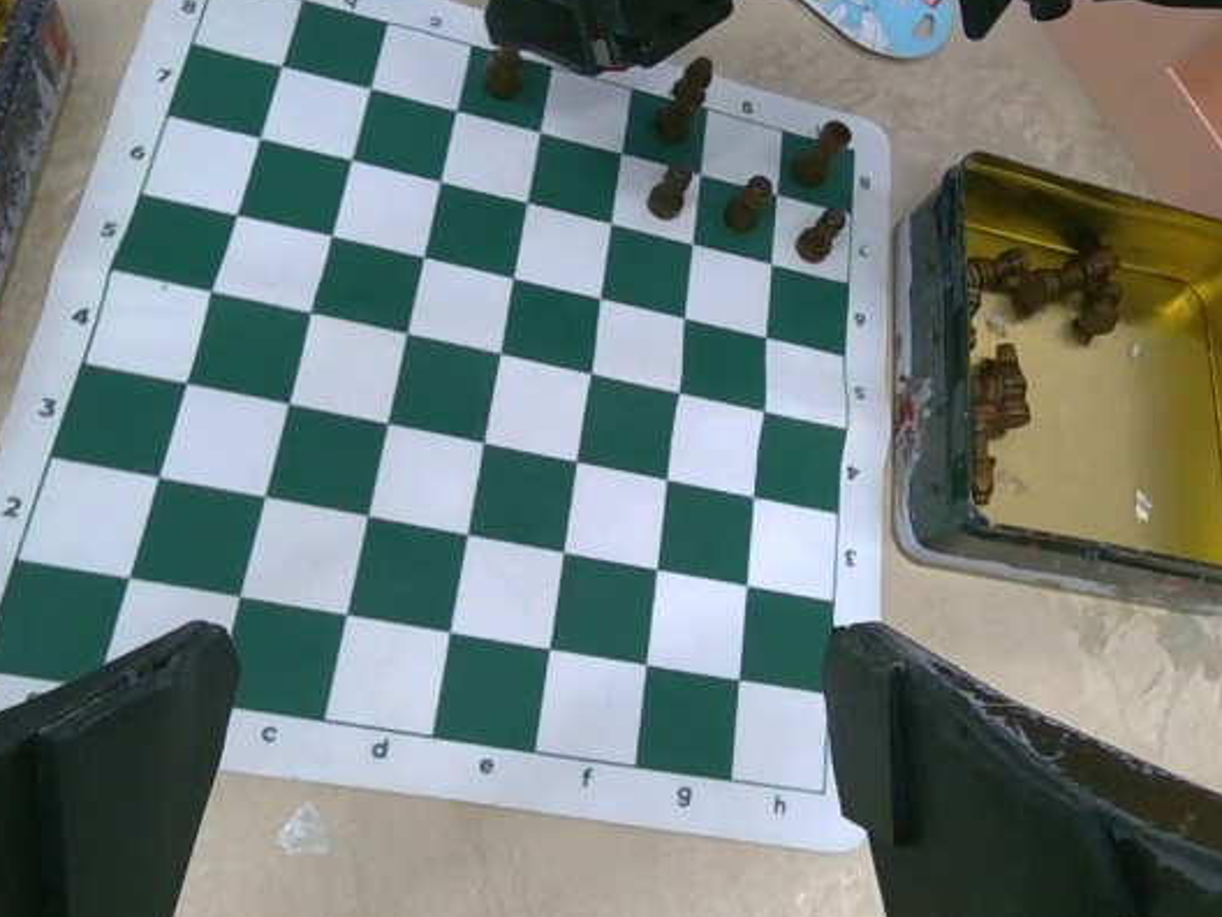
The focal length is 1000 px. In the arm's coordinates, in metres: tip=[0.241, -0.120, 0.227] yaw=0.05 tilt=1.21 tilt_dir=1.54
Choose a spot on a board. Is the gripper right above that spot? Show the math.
Board: at (445, 420)
Going straight down, the gripper lands at: (428, 767)
Offset right in the image: about -0.002 m
Offset up in the image: about 0.127 m
Image right, in the arm's axes = (cos(yaw), sin(yaw)) = (cos(0.05), sin(0.05)) = (0.999, 0.050)
Image up, in the arm's axes = (-sin(yaw), cos(yaw)) = (-0.050, 0.999)
Move = offset right * image right + offset up * image up = -0.002 * (0.999, 0.050) + 0.127 * (-0.050, 0.999) = (-0.008, 0.127) m
Goal = tip + move = (0.241, -0.120) + (-0.008, 0.127) = (0.233, 0.007) m
Length of the move = sqrt((-0.008)^2 + 0.127^2) = 0.127 m
Lined up (within 0.02 m)? 0.127 >= 0.02, so no
